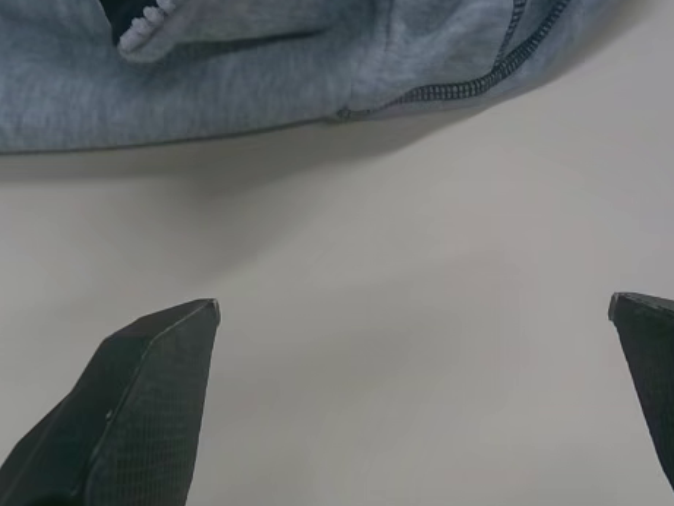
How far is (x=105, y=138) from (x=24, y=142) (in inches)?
1.07

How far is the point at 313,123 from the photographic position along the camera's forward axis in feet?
0.654

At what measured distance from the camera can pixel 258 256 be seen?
0.178 metres

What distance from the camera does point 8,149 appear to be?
0.629 ft

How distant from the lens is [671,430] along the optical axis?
0.264 ft

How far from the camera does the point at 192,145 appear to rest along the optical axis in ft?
0.646

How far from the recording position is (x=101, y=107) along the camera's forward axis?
18.0 centimetres

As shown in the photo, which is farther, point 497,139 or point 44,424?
point 497,139

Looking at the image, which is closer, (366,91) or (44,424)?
(44,424)

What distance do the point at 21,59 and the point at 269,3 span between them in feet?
0.286

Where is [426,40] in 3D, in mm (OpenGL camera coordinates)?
(27, 65, -177)

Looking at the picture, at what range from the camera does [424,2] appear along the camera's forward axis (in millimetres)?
171

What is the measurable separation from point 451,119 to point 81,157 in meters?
0.125

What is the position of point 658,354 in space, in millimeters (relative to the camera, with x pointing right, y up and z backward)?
(48, -15, -85)

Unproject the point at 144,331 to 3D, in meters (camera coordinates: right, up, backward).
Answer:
(-0.026, -0.011, -0.078)

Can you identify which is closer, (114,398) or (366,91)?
(114,398)

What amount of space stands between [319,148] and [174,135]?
46 millimetres

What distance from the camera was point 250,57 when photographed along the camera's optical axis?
0.575ft

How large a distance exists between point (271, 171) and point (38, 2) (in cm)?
8.6

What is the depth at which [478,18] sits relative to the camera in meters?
0.176
